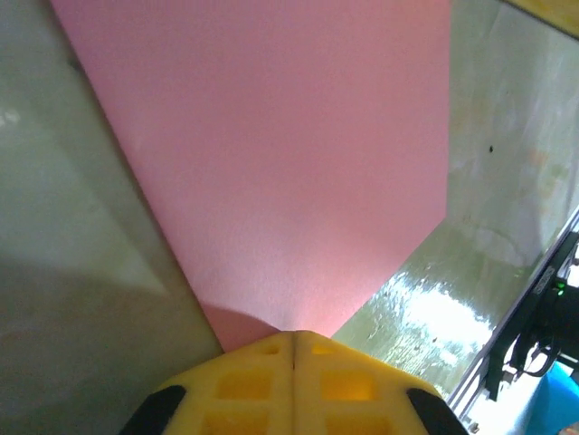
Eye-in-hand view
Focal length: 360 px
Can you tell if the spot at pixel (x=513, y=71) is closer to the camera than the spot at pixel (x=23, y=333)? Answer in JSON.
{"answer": false}
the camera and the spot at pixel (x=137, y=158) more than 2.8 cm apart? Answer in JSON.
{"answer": true}
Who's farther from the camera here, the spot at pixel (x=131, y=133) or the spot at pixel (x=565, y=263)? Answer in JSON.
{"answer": "spot at pixel (x=565, y=263)"}
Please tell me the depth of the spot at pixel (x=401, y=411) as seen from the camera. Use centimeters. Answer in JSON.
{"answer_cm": 5.7}
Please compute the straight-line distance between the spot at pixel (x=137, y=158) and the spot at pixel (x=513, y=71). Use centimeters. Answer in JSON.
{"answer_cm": 15.6}
